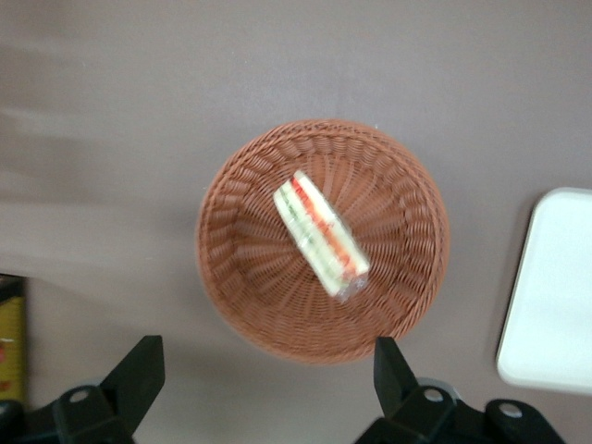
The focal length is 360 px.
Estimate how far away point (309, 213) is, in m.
0.39
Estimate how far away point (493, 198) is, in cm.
45.1
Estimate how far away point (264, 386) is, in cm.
51.5
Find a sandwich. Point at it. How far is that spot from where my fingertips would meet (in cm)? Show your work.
Where the fingertips would meet: pixel (271, 341), depth ≈ 16.3 cm
Sandwich: pixel (320, 234), depth ≈ 36.9 cm
Forward = object depth - fingertip depth = 36.9 - 16.3 = 20.6 cm
Right of the fingertips ≈ 3.5 cm
Down from the fingertips ≈ -4.5 cm
Total distance = √(forward² + right² + down²) = √(20.6² + 3.5² + (-4.5)²) = 21.4 cm
